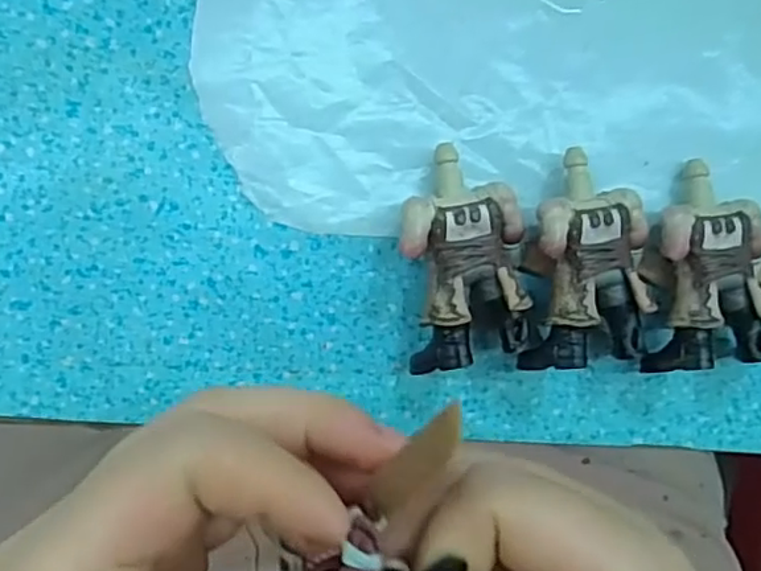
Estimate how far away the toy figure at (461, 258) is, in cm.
20.6
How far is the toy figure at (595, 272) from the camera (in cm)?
20.9
